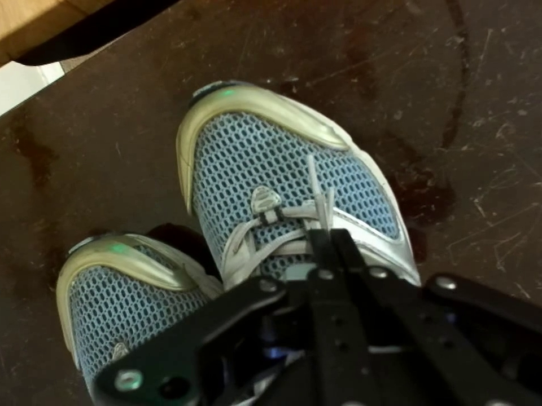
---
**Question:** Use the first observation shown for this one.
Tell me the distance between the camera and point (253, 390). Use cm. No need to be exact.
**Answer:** 11 cm

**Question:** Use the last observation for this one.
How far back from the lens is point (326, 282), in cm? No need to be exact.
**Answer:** 12 cm

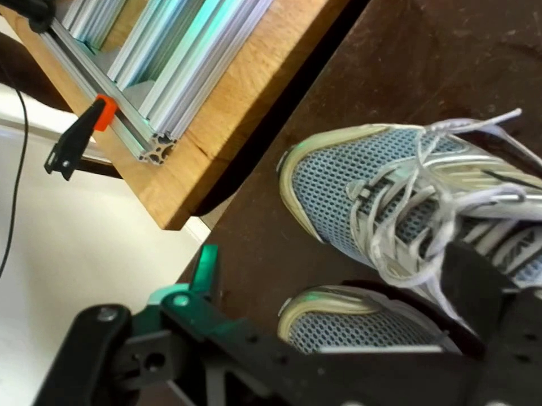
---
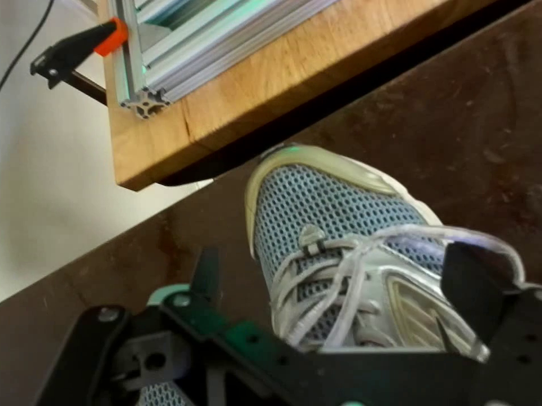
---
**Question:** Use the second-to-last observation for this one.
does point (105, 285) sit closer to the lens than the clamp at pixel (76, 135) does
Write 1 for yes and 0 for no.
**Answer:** 0

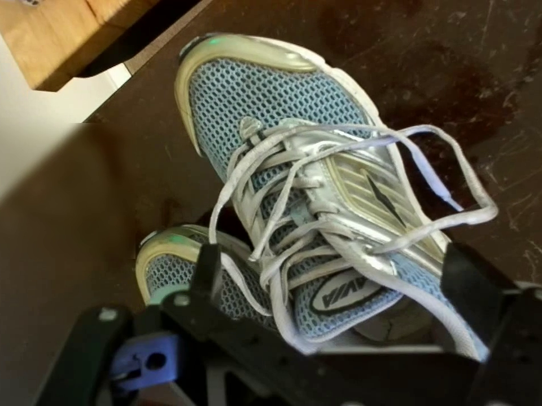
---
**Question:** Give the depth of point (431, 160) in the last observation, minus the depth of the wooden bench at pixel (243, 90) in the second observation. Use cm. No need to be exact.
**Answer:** -15 cm

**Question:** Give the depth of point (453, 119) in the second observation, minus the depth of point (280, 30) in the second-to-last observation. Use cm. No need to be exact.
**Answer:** -6 cm

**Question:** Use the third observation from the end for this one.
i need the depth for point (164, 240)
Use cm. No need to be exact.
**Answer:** 119 cm

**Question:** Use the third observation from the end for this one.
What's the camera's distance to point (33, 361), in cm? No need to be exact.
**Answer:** 63 cm

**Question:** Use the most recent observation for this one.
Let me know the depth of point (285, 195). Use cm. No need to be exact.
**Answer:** 22 cm

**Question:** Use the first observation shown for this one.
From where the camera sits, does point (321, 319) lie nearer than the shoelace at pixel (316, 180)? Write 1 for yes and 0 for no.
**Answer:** 1

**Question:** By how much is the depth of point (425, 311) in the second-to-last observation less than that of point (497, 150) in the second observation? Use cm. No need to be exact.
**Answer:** 9 cm

